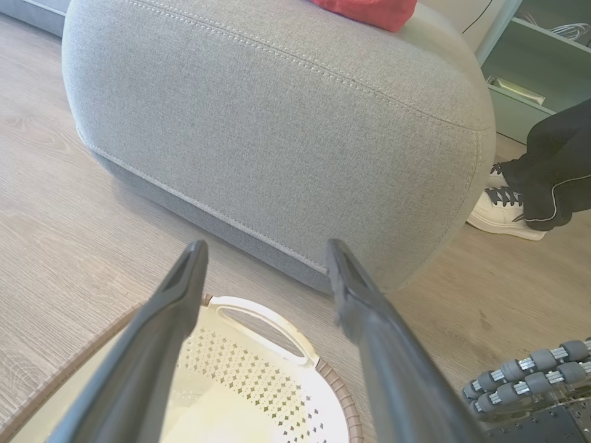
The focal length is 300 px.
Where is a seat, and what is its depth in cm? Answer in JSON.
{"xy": [277, 123], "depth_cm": 31.4}
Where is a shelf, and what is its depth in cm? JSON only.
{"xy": [548, 56], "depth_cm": 121.2}
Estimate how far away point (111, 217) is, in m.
0.516
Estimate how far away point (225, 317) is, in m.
0.289
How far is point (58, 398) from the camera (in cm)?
21.9
